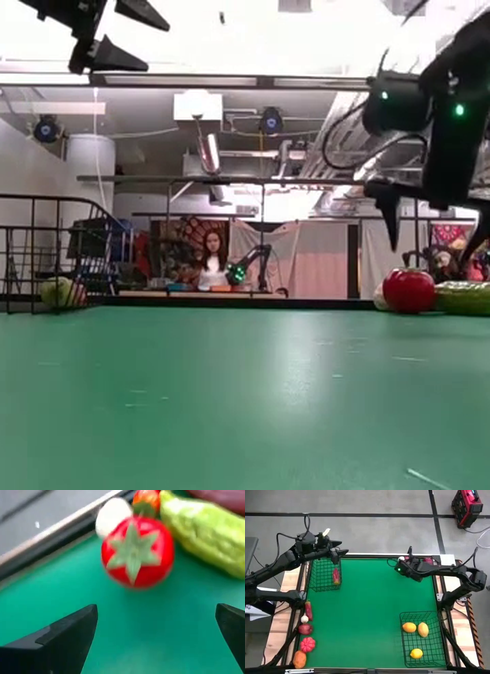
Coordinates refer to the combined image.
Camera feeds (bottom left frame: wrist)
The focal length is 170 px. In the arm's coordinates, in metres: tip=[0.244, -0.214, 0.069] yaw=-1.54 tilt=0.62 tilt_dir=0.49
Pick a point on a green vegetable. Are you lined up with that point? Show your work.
Green vegetable: at (222, 538)
Going straight down, the gripper lands at: (174, 612)
Error right in the picture ≈ 0.048 m
Error up in the picture ≈ 0.062 m
Picture right, in the arm's axes = (cos(yaw), sin(yaw)) = (cos(-1.54), sin(-1.54)) = (0.031, -1.000)
Picture up, in the arm's axes = (-sin(yaw), cos(yaw)) = (1.000, 0.031)
Move = error right · picture right + error up · picture up = 0.048 · (0.031, -1.000) + 0.062 · (1.000, 0.031) = (0.063, -0.046) m
New position = tip + move = (0.244, -0.214) + (0.063, -0.046) = (0.307, -0.260) m
Length of the move = √(0.063² + (-0.046)²) = 0.078 m
Lined up (within 0.02 m)? 0.078 ≥ 0.02, so no
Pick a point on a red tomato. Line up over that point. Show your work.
Red tomato: at (137, 551)
Going straight down, the gripper lands at: (174, 612)
Error right in the picture ≈ -0.021 m
Error up in the picture ≈ 0.050 m
Picture right, in the arm's axes = (cos(yaw), sin(yaw)) = (cos(-1.54), sin(-1.54)) = (0.031, -1.000)
Picture up, in the arm's axes = (-sin(yaw), cos(yaw)) = (1.000, 0.031)
Move = error right · picture right + error up · picture up = -0.021 · (0.031, -1.000) + 0.050 · (1.000, 0.031) = (0.049, 0.023) m
New position = tip + move = (0.244, -0.214) + (0.049, 0.023) = (0.293, -0.191) m
Length of the move = √(0.049² + 0.023²) = 0.054 m
Lined up before moving (within 0.02 m)? 0.054 ≥ 0.02, so no
